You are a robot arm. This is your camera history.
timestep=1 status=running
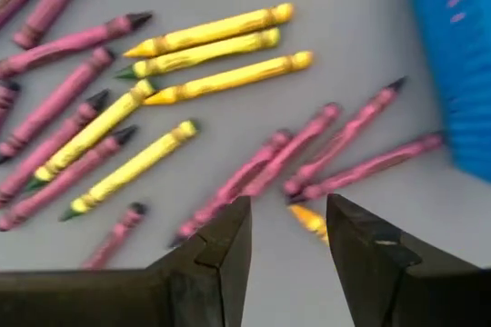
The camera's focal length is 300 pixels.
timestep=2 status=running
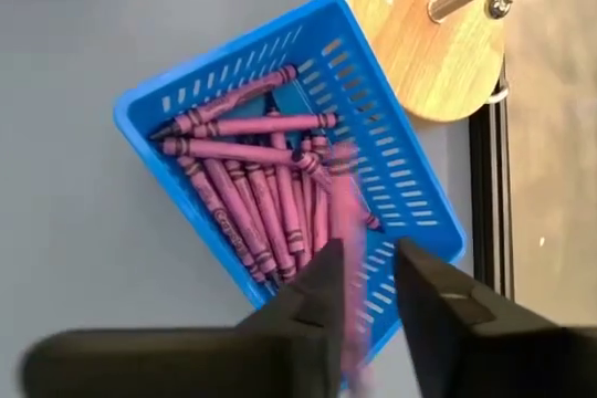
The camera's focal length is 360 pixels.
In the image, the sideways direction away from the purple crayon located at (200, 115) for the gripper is right.
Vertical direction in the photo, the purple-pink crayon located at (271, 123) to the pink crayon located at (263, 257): down.
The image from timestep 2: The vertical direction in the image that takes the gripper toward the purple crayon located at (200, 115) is up.
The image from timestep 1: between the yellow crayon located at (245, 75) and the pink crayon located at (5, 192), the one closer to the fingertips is the yellow crayon.
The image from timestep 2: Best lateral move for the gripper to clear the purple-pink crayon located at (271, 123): right.
